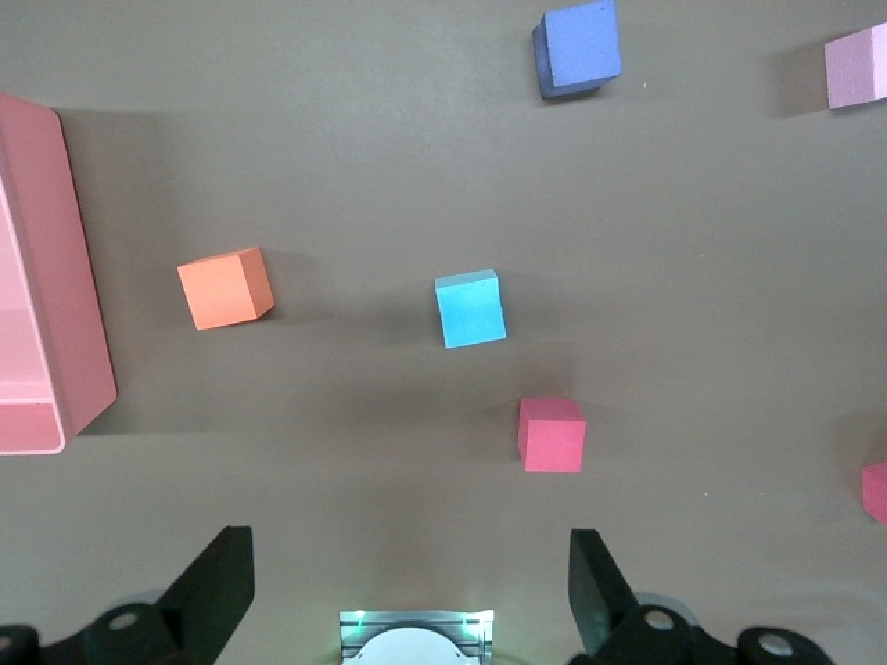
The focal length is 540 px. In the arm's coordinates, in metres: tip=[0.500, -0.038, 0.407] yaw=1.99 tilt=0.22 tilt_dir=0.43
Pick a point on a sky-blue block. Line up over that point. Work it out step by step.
Sky-blue block: at (469, 301)
Going straight down, the gripper lands at: (435, 289)
Error right in the image ≈ 0.031 m
Error up in the image ≈ -0.011 m
Image right, in the arm's axes = (cos(yaw), sin(yaw)) = (cos(1.99), sin(1.99)) = (-0.407, 0.913)
Image up, in the arm's axes = (-sin(yaw), cos(yaw)) = (-0.913, -0.407)
Move = error right × image right + error up × image up = 0.031 × (-0.407, 0.913) + (-0.011) × (-0.913, -0.407) = (-0.003, 0.033) m
New position = tip + move = (0.500, -0.038) + (-0.003, 0.033) = (0.497, -0.005) m
Length of the move = √((-0.003)² + 0.033²) = 0.033 m
Lined up before moving (within 0.02 m)? 0.033 ≥ 0.02, so no
